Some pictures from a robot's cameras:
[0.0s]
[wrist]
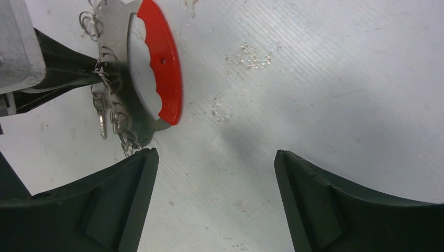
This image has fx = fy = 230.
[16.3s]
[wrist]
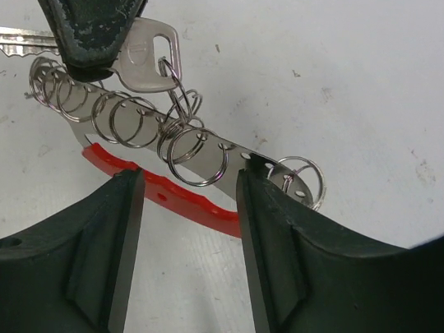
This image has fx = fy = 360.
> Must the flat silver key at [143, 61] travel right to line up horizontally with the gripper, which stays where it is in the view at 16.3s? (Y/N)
Y
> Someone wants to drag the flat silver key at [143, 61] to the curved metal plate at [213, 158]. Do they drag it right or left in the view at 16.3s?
Right
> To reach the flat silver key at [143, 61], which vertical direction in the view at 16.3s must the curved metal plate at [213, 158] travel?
Up
